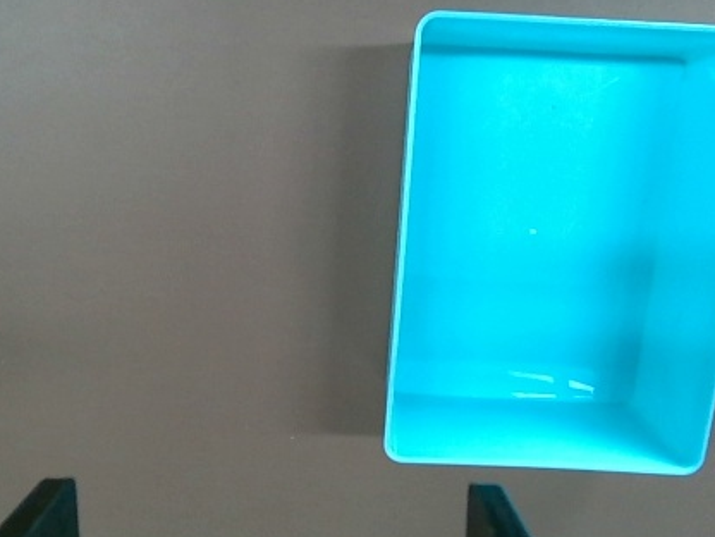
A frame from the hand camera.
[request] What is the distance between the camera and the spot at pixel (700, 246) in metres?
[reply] 0.527 m from the camera.
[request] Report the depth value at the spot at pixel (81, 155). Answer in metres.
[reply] The depth is 0.539 m.
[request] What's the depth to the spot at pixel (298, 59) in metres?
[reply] The depth is 0.529 m.
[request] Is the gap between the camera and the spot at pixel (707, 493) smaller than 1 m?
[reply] Yes.
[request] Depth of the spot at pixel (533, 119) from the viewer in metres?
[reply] Around 0.545 m.
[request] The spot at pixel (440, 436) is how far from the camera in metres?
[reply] Maybe 0.518 m.
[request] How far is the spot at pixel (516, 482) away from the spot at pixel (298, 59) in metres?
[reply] It's about 0.423 m.
